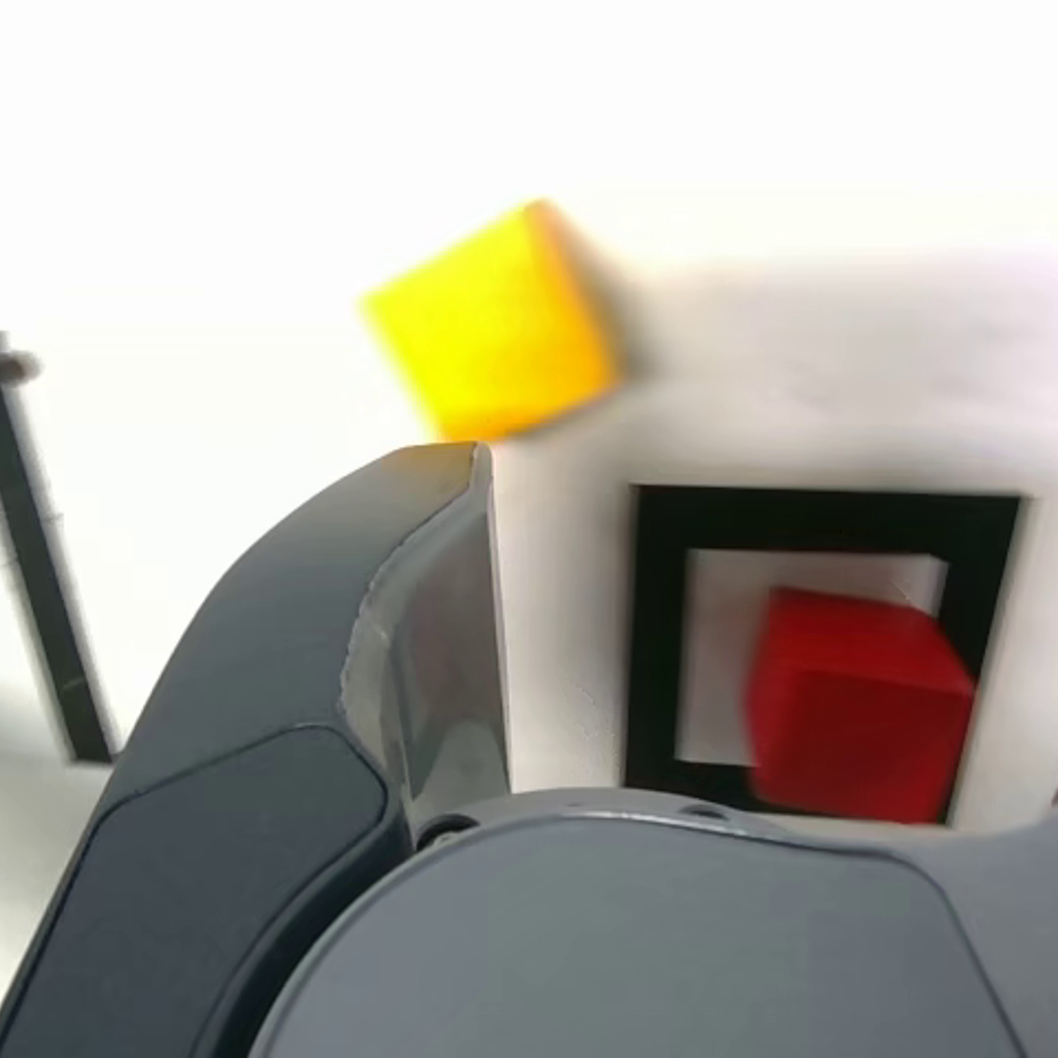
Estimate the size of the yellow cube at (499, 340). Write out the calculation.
Physical span: about 3.9 cm
Opposite edges: (453, 247), (540, 422)
Span in the image = sqrt((540 - 453)^2 + (422 - 247)^2) = 195 px
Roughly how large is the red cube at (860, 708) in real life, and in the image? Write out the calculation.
Physical span: about 5.2 cm
Opposite edges: (748, 688), (967, 728)
Span in the image = sqrt((967 - 748)^2 + (728 - 688)^2) = 223 px
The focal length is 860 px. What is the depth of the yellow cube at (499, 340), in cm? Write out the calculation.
Distance = focal length * physical span / span in the image = 860 * 3.9 / 195 = 17.2 cm
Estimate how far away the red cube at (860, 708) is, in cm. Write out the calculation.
Distance = focal length * physical span / span in the image = 860 * 5.2 / 223 = 20.1 cm
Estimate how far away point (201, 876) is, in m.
0.06
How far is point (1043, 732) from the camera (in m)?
0.23
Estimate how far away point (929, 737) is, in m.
0.20
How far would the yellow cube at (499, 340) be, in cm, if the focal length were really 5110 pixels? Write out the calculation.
Distance = focal length * physical span / span in the image = 5110 * 3.9 / 195 = 102.2 cm
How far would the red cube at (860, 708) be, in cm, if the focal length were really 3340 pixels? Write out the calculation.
Distance = focal length * physical span / span in the image = 3340 * 5.2 / 223 = 77.9 cm
